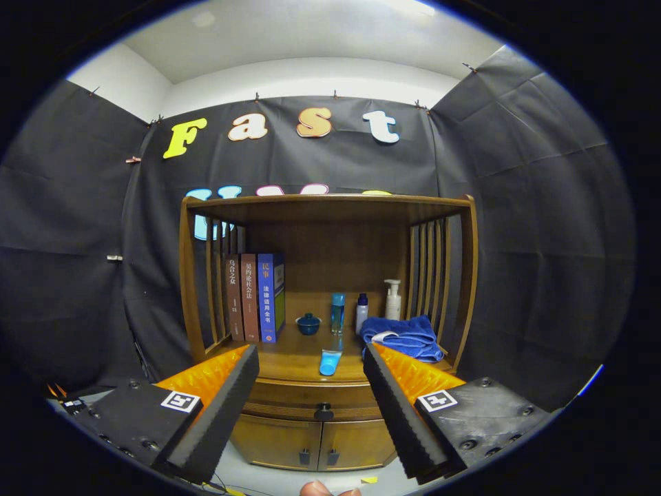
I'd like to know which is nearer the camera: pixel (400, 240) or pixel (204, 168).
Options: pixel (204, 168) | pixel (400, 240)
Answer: pixel (400, 240)
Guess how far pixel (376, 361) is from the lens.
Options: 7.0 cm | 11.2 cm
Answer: 11.2 cm
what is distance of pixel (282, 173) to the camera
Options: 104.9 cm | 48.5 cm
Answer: 104.9 cm
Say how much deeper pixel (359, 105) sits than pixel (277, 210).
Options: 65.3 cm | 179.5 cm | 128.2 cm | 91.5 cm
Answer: 65.3 cm
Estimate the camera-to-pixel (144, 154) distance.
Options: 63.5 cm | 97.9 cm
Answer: 97.9 cm
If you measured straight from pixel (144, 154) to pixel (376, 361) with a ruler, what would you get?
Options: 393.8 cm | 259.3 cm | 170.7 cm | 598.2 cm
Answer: 170.7 cm
